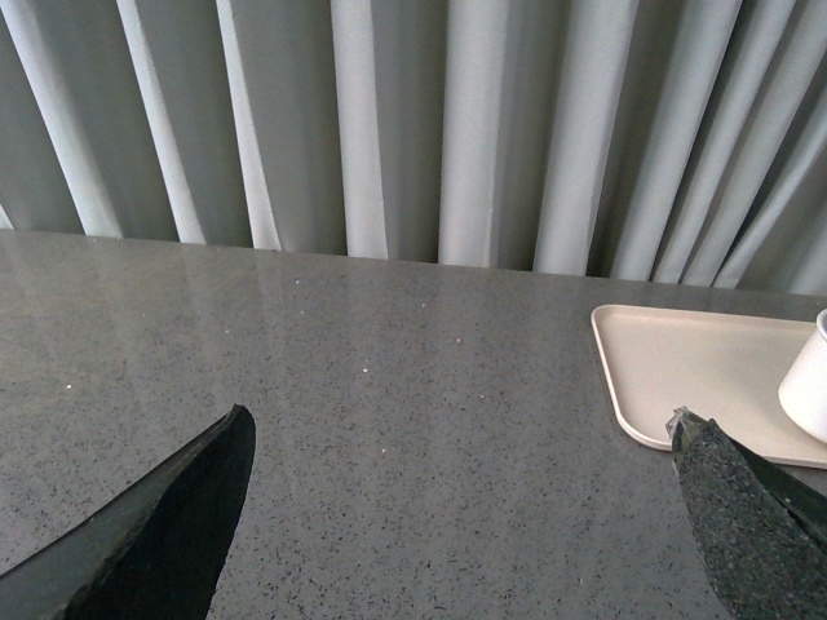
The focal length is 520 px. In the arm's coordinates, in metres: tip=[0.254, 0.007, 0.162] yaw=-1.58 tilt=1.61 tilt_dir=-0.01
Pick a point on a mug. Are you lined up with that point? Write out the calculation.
Mug: pixel (803, 393)
Spot straight below the gripper: below the picture
Gap right in the picture ≈ 0.306 m
Gap up in the picture ≈ 0.249 m
Picture right, in the arm's axes = (cos(yaw), sin(yaw)) = (cos(-1.58), sin(-1.58)) = (-0.009, -1.000)
Picture up, in the arm's axes = (-sin(yaw), cos(yaw)) = (1.000, -0.009)
Move = gap right × picture right + gap up × picture up = 0.306 × (-0.009, -1.000) + 0.249 × (1.000, -0.009) = (0.246, -0.308) m
New position = tip + move = (0.254, 0.007) + (0.246, -0.308) = (0.500, -0.301) m
Distance to move = √(0.246² + (-0.308)²) = 0.394 m
Lined up (within 0.02 m)? 0.394 ≥ 0.02, so no
